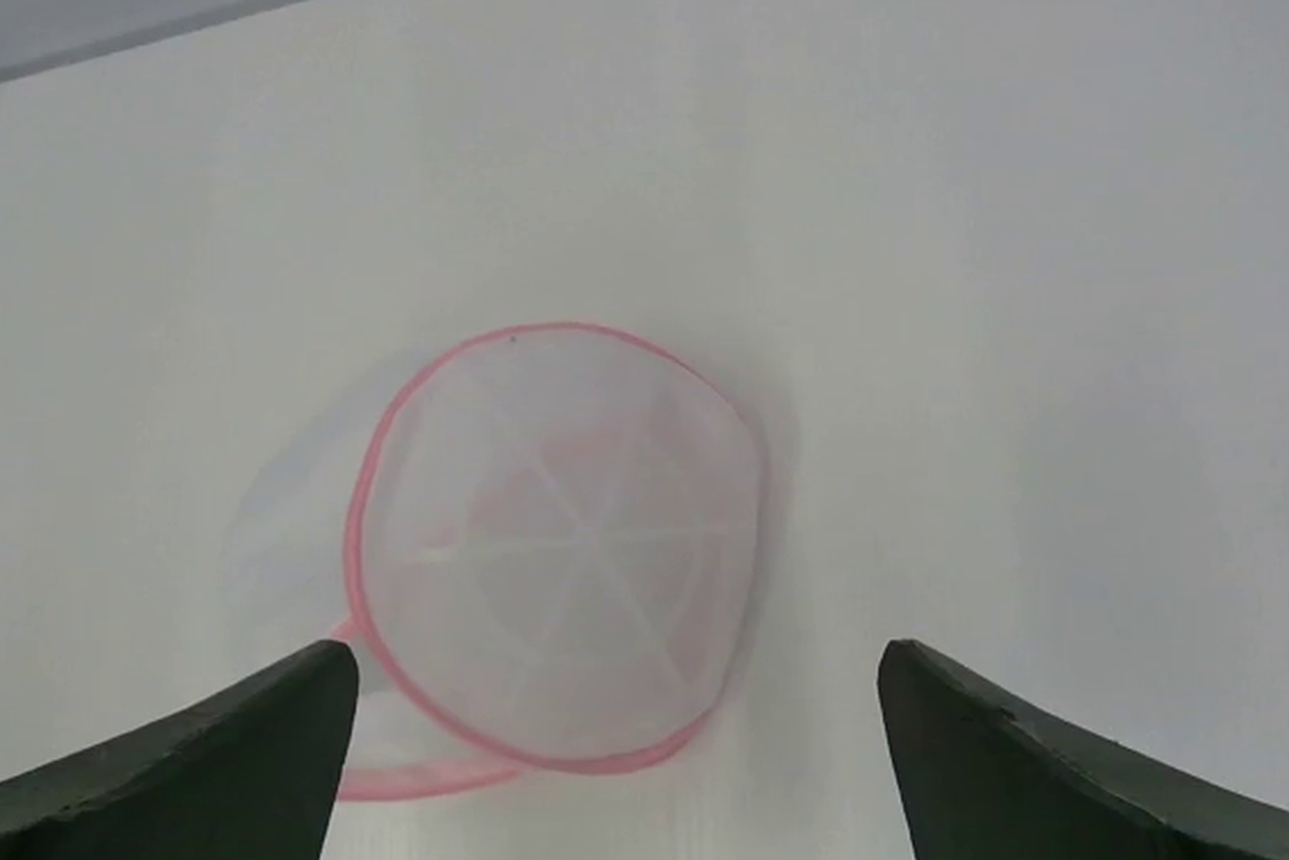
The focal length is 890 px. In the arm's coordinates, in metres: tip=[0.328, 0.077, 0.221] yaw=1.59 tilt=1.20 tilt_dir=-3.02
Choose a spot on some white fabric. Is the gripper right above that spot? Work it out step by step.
White fabric: at (1017, 248)
Spot straight below the gripper: (757, 752)
Gap right in the picture ≈ 0.116 m
Gap up in the picture ≈ 0.200 m
Picture right, in the arm's axes = (cos(yaw), sin(yaw)) = (cos(1.59), sin(1.59)) = (-0.019, 1.000)
Picture up, in the arm's axes = (-sin(yaw), cos(yaw)) = (-1.000, -0.019)
Move = gap right × picture right + gap up × picture up = 0.116 × (-0.019, 1.000) + 0.200 × (-1.000, -0.019) = (-0.202, 0.112) m
New position = tip + move = (0.328, 0.077) + (-0.202, 0.112) = (0.126, 0.189) m
Distance to move = √((-0.202)² + 0.112²) = 0.231 m
Lined up (within 0.02 m)? 0.231 ≥ 0.02, so no
